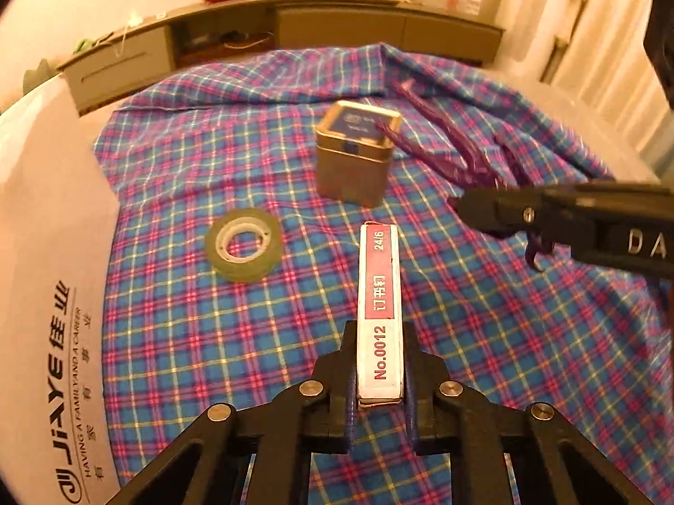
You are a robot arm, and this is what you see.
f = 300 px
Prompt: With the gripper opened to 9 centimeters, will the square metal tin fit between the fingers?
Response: yep

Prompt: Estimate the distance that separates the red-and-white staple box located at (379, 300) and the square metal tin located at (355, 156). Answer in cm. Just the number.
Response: 9.9

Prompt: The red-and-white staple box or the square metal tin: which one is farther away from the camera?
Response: square metal tin

